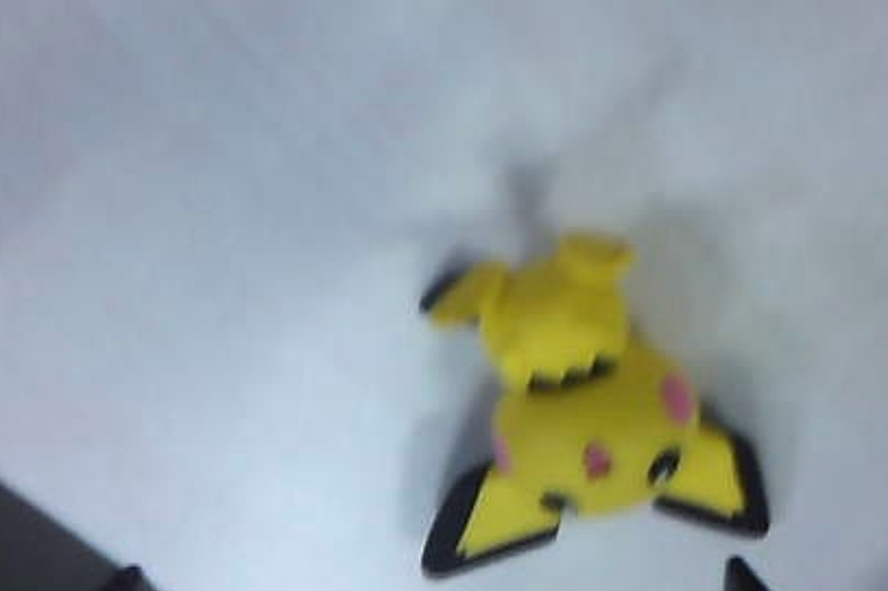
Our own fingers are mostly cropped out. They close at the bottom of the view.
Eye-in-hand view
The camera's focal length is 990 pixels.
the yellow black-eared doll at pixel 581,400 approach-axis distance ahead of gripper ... 2 inches.
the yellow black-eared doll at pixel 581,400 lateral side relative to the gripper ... Right.
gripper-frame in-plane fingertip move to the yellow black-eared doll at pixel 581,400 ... Right by 1 inch; down by 1 inch.
